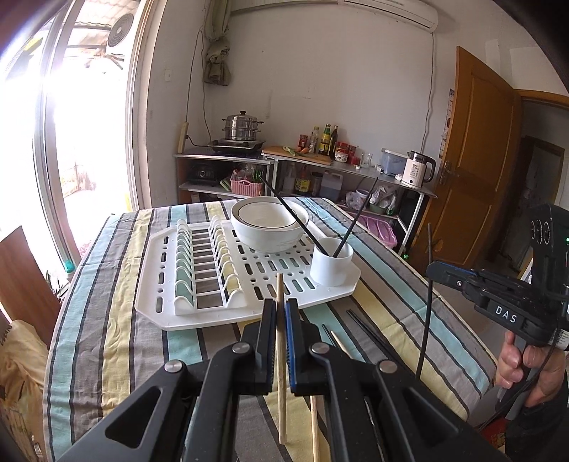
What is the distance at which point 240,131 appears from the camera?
1.36 metres

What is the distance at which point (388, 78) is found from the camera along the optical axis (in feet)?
3.85

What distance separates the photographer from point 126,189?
1182 millimetres

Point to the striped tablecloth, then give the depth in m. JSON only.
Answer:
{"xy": [107, 338], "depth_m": 0.222}

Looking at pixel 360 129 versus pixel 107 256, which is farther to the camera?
pixel 360 129

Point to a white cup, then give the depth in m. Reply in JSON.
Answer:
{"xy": [331, 262], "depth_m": 0.346}

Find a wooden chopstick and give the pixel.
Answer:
(281, 355)

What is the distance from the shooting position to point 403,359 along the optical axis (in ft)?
0.87

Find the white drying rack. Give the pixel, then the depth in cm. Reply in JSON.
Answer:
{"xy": [171, 313], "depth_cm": 27.8}

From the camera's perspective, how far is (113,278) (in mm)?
319

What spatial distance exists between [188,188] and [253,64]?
117.7 centimetres

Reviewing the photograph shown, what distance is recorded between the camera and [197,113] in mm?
1373

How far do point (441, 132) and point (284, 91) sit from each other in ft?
4.51

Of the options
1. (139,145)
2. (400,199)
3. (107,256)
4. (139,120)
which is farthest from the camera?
(400,199)

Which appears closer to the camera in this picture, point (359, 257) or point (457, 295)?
point (359, 257)

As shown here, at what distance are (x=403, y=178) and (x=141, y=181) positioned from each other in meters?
1.76

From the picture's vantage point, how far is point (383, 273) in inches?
17.48

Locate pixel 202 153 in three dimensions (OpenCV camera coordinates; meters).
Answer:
(-0.564, -0.678, 1.371)

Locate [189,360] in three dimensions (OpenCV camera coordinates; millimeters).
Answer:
(-117, 142, 235)

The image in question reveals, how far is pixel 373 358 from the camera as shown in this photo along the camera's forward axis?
268mm

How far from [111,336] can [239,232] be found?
0.29 m
